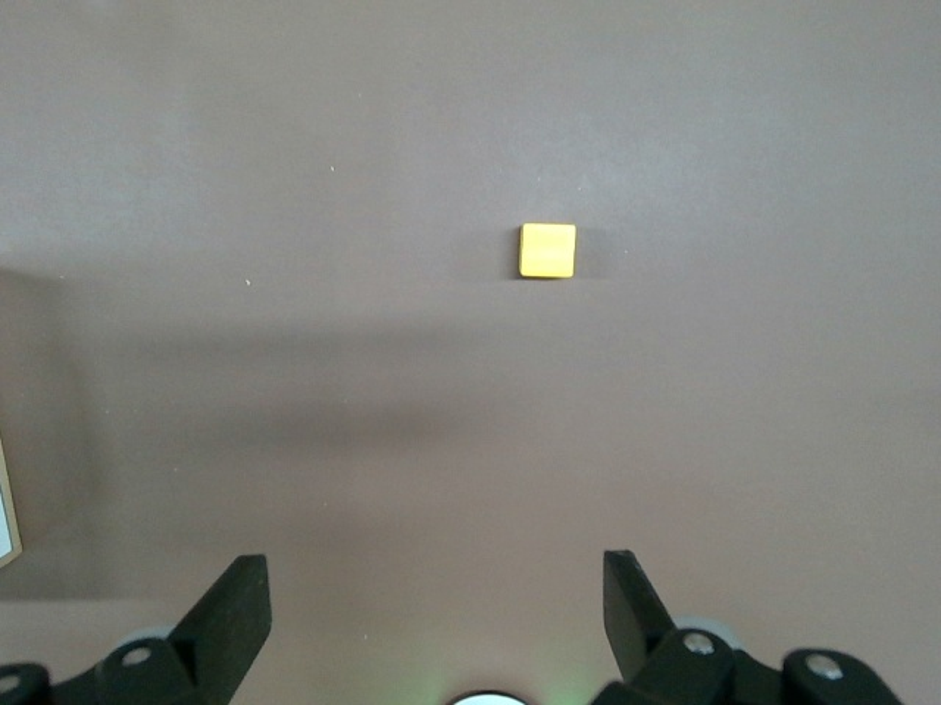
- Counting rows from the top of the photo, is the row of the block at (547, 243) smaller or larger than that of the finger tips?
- smaller
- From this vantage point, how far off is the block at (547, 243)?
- 54.2 cm
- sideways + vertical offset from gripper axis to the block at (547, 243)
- 8.5 cm to the right, 12.1 cm up
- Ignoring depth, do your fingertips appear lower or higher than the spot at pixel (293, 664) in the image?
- higher
